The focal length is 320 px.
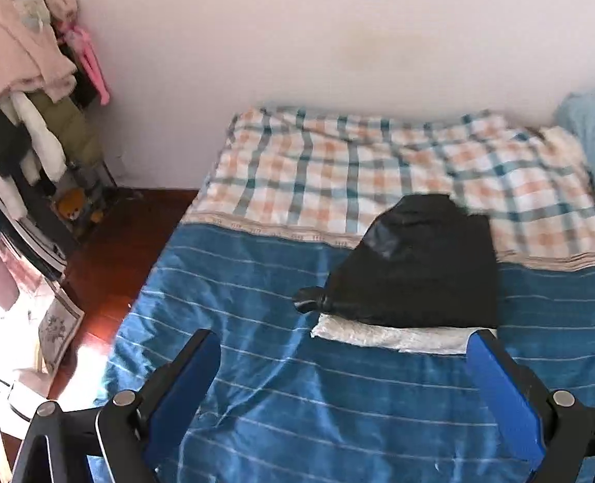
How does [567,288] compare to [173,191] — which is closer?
[567,288]

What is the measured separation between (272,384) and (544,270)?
629mm

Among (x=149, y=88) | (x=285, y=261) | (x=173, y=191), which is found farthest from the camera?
(x=173, y=191)

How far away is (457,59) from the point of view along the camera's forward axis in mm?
838

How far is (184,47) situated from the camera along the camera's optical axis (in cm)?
101.5

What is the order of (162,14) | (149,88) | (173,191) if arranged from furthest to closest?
(173,191)
(149,88)
(162,14)

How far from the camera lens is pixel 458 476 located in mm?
360

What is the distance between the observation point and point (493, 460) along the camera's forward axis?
36.3 centimetres

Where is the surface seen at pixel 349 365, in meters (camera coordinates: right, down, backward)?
(0.088, 0.219, -0.524)

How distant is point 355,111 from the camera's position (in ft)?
3.691

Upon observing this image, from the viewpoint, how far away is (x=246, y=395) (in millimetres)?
513

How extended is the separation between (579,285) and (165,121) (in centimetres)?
166.4

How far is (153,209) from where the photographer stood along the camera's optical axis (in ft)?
5.926

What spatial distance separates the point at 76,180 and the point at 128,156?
41.9 cm

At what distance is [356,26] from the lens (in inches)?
33.31

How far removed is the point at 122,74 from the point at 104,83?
13.2cm

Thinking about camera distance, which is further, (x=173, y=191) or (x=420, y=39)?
(x=173, y=191)

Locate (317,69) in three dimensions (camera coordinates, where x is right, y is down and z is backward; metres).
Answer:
(0.053, -0.612, -1.010)

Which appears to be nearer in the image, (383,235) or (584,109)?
(383,235)

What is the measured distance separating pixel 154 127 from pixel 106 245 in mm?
808

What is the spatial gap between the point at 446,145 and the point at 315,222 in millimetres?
478

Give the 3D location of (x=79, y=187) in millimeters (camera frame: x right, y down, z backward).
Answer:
(-1369, -326, -1604)

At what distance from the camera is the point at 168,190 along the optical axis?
1777 mm
